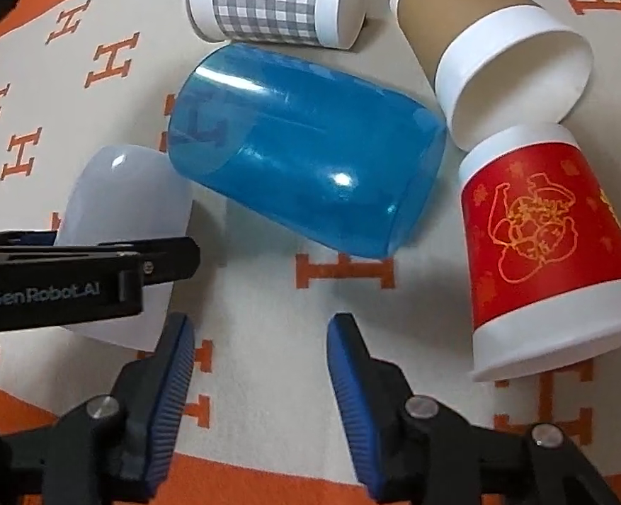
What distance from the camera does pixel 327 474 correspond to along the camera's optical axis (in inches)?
6.71

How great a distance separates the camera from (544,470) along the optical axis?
6.3 centimetres

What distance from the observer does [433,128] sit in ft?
0.49

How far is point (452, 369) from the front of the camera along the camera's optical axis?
0.553 feet

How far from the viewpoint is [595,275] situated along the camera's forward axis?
0.10m

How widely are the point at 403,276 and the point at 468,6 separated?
11.5 cm

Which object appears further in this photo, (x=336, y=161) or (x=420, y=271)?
(x=420, y=271)

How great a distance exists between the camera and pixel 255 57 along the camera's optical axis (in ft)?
0.55

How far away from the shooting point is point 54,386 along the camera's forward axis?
0.723 feet

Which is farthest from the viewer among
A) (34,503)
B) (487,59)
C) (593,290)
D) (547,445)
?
(34,503)

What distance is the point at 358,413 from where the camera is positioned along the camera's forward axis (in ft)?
0.28

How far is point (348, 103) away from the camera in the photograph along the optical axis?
0.496ft

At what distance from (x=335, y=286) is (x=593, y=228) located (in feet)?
0.37

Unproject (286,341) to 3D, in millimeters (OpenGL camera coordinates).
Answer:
(-10, -40, -192)

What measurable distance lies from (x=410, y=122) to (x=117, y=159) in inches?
5.08

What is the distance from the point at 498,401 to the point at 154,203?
0.17 m

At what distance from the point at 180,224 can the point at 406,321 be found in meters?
0.11

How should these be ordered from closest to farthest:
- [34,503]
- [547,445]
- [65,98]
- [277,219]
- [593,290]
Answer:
[547,445], [593,290], [277,219], [34,503], [65,98]

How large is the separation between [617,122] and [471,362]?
138mm

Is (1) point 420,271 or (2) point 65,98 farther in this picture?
(2) point 65,98

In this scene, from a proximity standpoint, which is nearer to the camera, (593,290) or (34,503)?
(593,290)

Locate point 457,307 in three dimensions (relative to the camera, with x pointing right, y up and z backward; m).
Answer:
(0.062, -0.024, -0.175)

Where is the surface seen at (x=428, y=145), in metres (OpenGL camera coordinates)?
(0.042, 0.037, -0.146)
